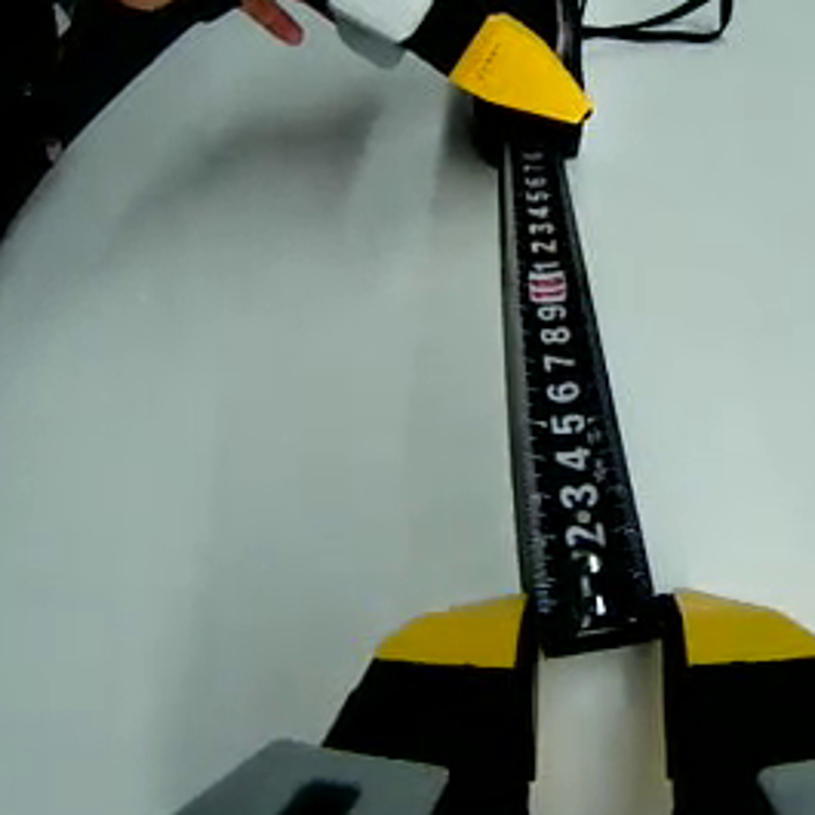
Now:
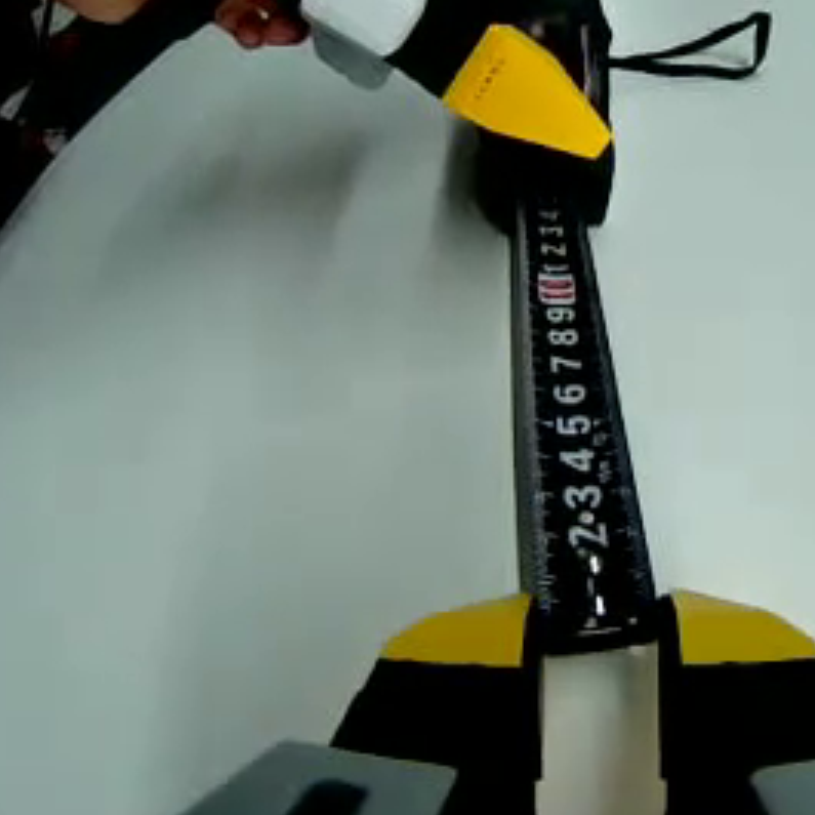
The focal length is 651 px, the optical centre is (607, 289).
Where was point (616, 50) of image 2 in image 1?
[593, 18]
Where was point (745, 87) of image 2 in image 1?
[715, 50]
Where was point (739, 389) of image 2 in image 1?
[717, 271]
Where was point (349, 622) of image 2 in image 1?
[382, 470]
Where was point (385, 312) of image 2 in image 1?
[404, 230]
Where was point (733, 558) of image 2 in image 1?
[720, 396]
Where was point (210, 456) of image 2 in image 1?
[249, 353]
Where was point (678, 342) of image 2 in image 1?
[661, 239]
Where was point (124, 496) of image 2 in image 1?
[166, 396]
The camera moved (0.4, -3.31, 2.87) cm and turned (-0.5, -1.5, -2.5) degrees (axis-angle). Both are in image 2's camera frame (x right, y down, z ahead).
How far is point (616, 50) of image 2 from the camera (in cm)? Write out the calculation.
In image 1: (593, 18)
Lens distortion: too large to triangulate
Depth ≈ 35.4 cm
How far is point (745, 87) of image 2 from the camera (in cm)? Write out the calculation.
In image 1: (715, 50)
Lens distortion: too large to triangulate
Depth ≈ 31.7 cm
